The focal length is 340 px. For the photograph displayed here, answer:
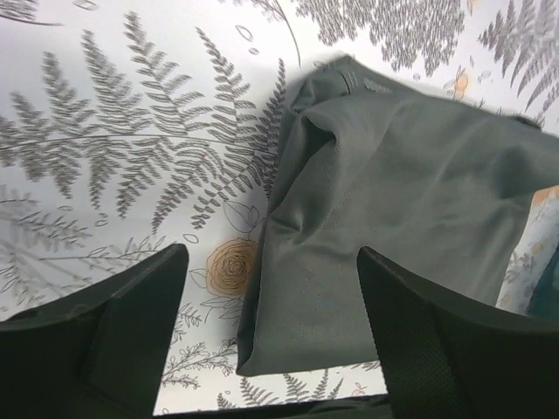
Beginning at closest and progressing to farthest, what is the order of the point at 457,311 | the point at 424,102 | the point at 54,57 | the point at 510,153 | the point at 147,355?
the point at 457,311
the point at 147,355
the point at 54,57
the point at 424,102
the point at 510,153

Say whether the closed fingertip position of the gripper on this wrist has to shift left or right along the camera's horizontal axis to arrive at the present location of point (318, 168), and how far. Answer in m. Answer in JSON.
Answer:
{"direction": "right", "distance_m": 0.022}

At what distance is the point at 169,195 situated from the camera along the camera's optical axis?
0.177m

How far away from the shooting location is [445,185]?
0.227 meters

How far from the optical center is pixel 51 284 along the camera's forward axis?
0.169m

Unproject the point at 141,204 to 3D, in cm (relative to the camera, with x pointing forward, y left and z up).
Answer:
(17.3, 6.6, 0.4)

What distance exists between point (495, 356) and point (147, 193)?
15.7cm

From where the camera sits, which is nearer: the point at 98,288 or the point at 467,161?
the point at 98,288

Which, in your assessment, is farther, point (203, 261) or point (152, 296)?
point (203, 261)

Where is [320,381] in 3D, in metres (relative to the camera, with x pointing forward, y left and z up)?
(0.280, -0.039, -0.139)

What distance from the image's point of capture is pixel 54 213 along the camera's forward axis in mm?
158

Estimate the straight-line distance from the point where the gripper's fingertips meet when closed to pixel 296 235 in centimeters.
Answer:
3.5

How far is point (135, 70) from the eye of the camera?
151mm

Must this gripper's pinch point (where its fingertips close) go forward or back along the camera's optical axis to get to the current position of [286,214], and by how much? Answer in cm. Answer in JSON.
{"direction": "forward", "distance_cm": 2.1}

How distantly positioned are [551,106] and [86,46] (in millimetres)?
330

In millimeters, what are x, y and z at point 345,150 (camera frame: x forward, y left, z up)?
(152, -32, 28)

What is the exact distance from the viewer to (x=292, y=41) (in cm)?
17.3

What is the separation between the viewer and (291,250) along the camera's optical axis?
185 mm

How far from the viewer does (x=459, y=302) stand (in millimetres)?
86

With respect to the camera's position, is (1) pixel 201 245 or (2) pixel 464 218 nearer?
(1) pixel 201 245

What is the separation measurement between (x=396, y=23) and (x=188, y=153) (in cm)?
13.9

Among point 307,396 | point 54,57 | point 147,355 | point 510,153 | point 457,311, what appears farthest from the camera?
point 307,396

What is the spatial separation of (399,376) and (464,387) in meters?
0.036

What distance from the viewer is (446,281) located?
244 millimetres

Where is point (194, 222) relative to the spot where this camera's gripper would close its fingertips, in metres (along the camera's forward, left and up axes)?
(0.038, 0.041, 0.013)

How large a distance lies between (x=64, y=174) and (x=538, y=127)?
317 millimetres

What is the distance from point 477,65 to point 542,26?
2.43 inches
